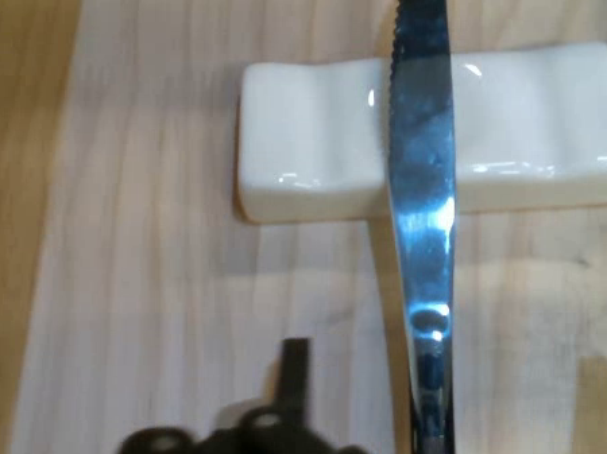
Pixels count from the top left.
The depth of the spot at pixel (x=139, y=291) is 22.9 cm.
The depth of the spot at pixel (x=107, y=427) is 21.8 cm.
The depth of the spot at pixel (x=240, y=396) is 21.8 cm.
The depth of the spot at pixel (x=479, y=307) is 22.1 cm.
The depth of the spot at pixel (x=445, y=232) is 21.1 cm.
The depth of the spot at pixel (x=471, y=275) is 22.3 cm.
